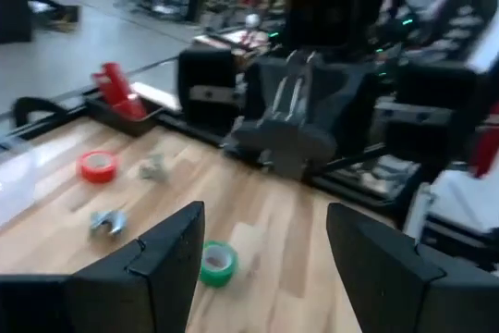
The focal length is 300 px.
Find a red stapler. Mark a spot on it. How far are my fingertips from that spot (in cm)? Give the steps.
Where the fingertips would meet: pixel (268, 221), depth ≈ 11.0 cm
Red stapler: pixel (117, 92), depth ≈ 65.2 cm
Ahead = object depth − fingertip depth = 65.2 − 11.0 = 54.2 cm
Right of the fingertips ≈ -27.9 cm
Down from the fingertips ≈ -18.7 cm
Total distance = √(ahead² + right² + down²) = √(54.2² + (-27.9)² + (-18.7)²) = 63.8 cm
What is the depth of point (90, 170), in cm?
50.1
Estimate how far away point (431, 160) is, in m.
0.198
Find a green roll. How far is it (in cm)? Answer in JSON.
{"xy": [216, 261], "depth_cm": 42.3}
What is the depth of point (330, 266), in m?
0.507
